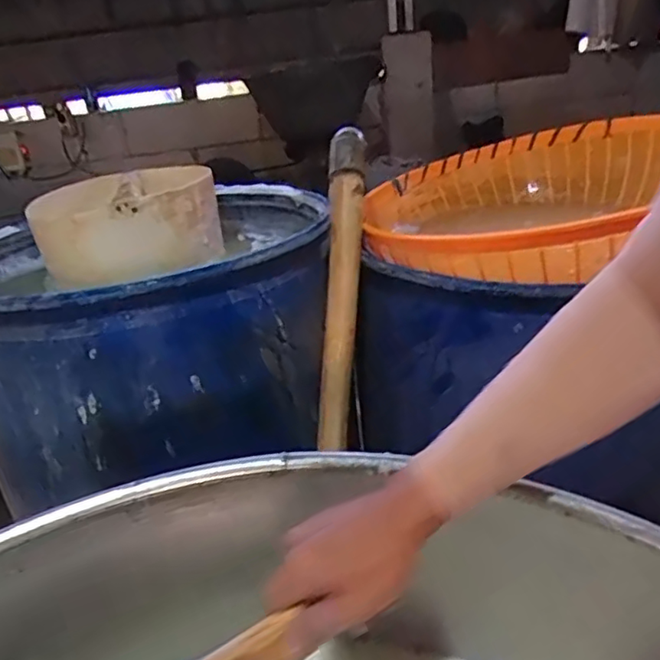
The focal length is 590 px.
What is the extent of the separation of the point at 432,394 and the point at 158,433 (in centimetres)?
34.8

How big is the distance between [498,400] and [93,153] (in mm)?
2406

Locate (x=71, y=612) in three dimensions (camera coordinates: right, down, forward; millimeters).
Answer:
(-230, 251, 527)

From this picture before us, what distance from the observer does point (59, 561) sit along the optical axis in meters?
0.503

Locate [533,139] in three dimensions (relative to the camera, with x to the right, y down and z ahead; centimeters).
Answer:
(37.5, -35.1, 109.3)

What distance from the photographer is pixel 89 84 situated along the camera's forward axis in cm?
237.2

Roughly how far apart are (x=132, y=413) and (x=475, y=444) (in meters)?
0.435

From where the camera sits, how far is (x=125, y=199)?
2.552 ft

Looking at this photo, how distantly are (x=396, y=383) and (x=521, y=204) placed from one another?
49.3 cm

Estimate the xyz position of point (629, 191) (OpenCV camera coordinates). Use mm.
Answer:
(508, -234, 1003)

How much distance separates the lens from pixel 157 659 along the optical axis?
1.905ft

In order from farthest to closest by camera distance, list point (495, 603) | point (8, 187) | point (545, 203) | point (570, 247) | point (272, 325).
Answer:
point (8, 187)
point (545, 203)
point (272, 325)
point (570, 247)
point (495, 603)

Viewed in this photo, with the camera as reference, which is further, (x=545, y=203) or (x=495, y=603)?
(x=545, y=203)

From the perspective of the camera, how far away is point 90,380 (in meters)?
0.671

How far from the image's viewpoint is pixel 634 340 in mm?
406

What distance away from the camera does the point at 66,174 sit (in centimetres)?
248.7

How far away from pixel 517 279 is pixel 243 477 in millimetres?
381

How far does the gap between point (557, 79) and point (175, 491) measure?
2638mm

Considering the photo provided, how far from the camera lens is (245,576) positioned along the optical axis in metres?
0.593

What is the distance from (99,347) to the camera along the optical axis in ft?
2.167

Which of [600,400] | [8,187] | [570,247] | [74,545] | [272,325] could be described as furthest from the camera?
[8,187]

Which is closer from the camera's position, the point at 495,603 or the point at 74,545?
the point at 74,545

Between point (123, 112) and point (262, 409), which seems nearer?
point (262, 409)
